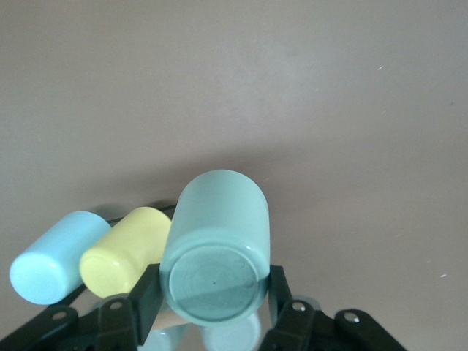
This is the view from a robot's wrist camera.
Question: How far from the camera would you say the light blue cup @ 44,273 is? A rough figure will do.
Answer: About 25 centimetres.

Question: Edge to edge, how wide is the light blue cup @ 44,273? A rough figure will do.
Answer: Around 6 centimetres, I'd say.

